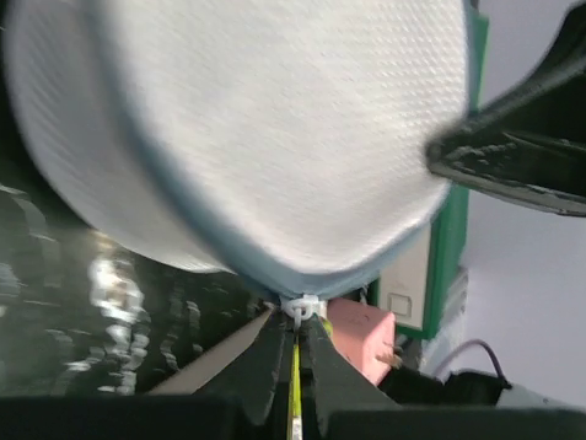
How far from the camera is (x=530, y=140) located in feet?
0.65

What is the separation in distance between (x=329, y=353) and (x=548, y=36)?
2.342ft

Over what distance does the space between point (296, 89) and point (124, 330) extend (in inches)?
7.49

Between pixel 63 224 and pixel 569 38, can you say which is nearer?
pixel 569 38

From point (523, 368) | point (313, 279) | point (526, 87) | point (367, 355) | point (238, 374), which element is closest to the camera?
point (238, 374)

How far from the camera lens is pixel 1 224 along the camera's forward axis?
8.34 inches

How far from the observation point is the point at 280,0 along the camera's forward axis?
0.14 m

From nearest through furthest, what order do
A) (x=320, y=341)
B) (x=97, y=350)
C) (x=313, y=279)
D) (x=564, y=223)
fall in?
1. (x=320, y=341)
2. (x=313, y=279)
3. (x=97, y=350)
4. (x=564, y=223)

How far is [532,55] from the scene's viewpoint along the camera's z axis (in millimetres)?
678

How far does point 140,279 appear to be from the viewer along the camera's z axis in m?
0.28

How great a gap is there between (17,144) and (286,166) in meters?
0.14

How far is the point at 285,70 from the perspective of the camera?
5.50 inches

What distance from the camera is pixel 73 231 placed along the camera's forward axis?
239mm

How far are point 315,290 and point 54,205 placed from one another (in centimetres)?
14.8

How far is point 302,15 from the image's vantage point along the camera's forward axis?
5.59 inches

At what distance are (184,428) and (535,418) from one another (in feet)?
0.08

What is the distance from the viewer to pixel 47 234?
0.23 metres

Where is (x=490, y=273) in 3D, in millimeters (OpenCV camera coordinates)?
(337, 91, 801)

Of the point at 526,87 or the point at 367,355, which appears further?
the point at 367,355

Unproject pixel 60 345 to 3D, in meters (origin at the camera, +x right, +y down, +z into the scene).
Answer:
(-0.118, 0.064, 0.242)

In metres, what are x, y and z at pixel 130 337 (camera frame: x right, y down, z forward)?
(-0.094, 0.068, 0.276)

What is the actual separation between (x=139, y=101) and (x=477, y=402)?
494 millimetres

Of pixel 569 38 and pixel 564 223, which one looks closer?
pixel 569 38
